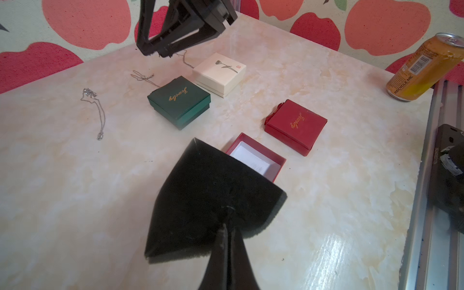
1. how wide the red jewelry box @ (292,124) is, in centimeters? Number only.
8.7
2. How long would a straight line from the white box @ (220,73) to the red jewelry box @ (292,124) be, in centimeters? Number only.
18.2
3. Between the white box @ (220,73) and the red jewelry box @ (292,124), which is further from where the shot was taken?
white box
